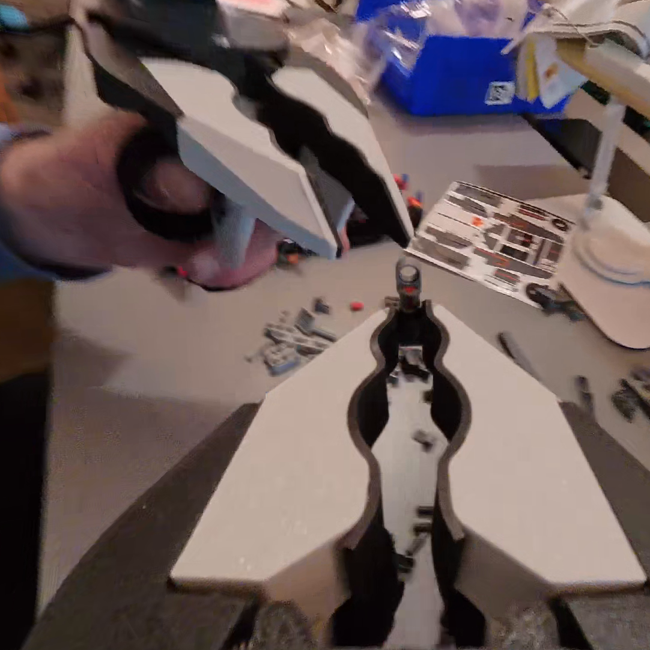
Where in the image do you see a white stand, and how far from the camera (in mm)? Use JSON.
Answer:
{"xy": [638, 277], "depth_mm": 448}

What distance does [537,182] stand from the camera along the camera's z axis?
0.57 meters

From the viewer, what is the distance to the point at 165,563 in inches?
2.68

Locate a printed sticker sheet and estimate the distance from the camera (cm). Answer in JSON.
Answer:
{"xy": [494, 233], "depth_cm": 49.4}

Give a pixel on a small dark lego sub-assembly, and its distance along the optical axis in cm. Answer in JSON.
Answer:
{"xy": [407, 284], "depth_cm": 13.4}

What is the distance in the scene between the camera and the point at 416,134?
632 millimetres

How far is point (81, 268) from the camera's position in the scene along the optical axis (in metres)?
0.32

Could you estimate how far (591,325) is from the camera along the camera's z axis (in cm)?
41.3

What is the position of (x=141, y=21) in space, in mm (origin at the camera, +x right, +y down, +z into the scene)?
(-64, -112, 204)

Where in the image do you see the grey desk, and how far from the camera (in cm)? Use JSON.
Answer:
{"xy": [157, 340], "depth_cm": 38.5}

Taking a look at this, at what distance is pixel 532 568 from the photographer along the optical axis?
0.06 meters

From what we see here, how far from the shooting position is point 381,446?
0.33 metres

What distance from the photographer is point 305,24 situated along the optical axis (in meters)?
0.80
